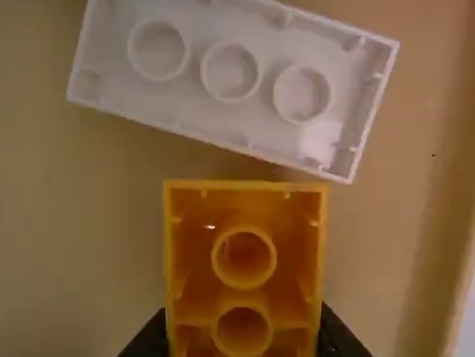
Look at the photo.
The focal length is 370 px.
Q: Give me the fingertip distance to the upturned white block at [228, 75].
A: About 6.1 cm
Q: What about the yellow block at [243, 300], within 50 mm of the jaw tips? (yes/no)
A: Yes
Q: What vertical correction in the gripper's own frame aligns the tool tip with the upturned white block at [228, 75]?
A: Up by 5.9 cm
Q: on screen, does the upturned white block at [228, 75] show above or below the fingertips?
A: Above
